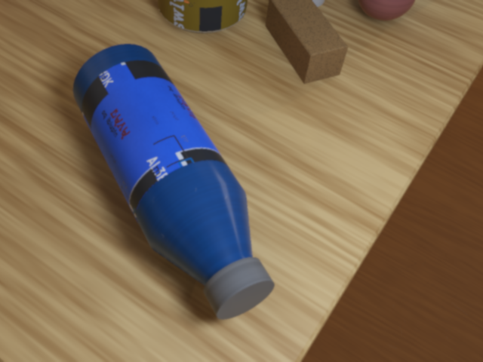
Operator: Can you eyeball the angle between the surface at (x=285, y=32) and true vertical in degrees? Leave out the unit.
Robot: 0
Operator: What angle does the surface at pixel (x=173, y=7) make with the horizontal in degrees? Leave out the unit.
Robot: 90
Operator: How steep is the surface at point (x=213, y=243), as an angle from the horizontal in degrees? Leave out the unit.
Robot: 28
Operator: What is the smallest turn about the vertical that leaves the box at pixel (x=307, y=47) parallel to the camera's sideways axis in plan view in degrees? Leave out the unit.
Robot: 67
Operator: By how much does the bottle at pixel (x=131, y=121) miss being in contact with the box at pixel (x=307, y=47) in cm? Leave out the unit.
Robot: 9
